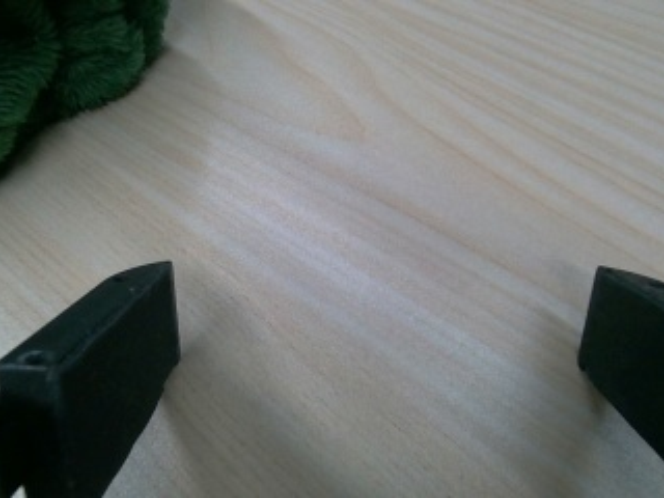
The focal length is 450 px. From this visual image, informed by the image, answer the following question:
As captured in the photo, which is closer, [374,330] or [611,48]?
[374,330]

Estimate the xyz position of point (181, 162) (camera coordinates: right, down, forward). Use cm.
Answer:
(-4.1, -2.4, 12.4)

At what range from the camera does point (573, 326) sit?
0.10 metres

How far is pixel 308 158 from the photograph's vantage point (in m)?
0.12

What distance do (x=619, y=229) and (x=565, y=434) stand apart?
2.14 inches

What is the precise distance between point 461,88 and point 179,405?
0.12 meters

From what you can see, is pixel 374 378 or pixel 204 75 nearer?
pixel 374 378

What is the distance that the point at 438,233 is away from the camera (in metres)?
0.11

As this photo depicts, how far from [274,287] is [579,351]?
69mm

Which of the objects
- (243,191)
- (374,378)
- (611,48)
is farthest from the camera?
(611,48)

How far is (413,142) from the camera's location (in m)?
0.13

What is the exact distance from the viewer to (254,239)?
0.370ft

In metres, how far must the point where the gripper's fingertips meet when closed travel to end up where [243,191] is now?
0.04

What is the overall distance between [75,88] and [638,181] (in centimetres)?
15.6

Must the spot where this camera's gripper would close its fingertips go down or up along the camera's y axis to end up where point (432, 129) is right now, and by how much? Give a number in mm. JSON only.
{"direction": "up", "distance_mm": 41}

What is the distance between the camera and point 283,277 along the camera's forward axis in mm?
108

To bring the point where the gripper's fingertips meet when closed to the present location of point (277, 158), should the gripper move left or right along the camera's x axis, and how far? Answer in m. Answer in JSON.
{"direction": "left", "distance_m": 0.024}

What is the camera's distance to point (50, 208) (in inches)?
4.62

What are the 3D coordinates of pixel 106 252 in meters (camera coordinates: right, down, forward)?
(-0.056, 0.001, 0.111)

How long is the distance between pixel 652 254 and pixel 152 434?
0.404 feet

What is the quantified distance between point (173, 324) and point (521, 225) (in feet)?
0.28

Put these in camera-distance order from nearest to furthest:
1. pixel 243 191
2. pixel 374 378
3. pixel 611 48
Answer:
pixel 374 378
pixel 243 191
pixel 611 48

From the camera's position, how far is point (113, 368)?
0.06 m

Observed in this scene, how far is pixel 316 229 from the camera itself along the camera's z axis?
0.374 feet

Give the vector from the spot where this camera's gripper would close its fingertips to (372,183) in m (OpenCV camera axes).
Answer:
(0.002, -0.024, 0.008)

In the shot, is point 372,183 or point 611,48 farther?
point 611,48

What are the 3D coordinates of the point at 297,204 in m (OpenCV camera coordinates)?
(-0.009, -0.012, 0.117)
